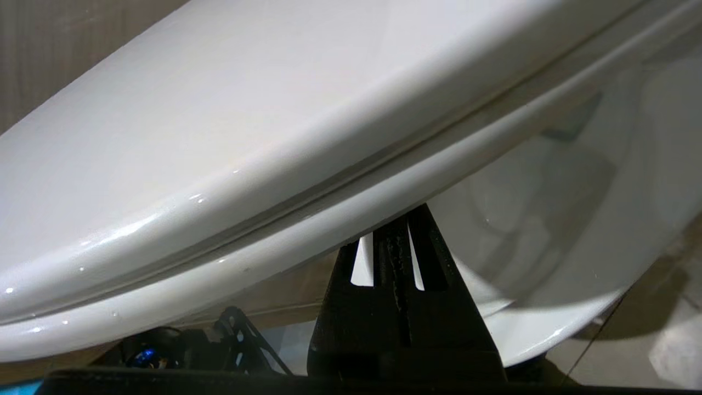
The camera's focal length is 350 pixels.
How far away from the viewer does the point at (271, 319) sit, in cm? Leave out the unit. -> 104.8
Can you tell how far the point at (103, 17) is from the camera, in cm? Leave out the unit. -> 53.4
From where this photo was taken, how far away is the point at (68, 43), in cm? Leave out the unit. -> 52.6
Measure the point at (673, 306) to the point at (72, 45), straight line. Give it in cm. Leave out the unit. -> 102.0
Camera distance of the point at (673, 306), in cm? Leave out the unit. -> 55.7
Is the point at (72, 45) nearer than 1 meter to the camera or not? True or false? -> true
